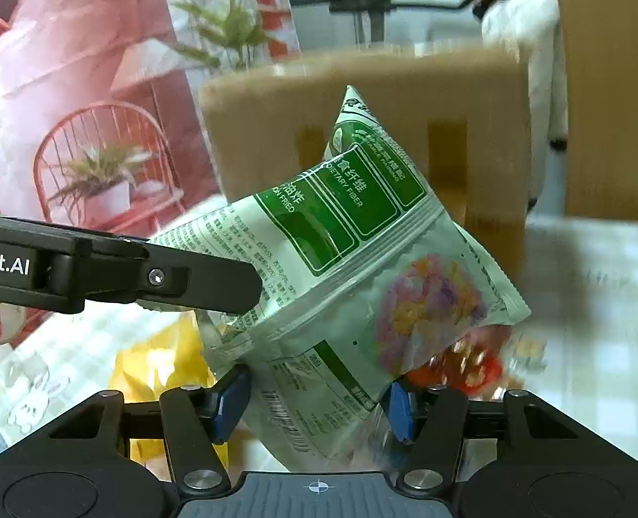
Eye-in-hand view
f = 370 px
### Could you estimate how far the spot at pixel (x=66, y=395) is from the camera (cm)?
31.7

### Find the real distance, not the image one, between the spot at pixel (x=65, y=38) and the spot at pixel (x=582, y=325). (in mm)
1221

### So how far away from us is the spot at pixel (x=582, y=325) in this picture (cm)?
26.6

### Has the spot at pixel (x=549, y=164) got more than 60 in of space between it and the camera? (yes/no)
No

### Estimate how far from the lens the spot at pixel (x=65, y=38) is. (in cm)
71.0

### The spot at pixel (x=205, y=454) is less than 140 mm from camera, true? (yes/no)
Yes

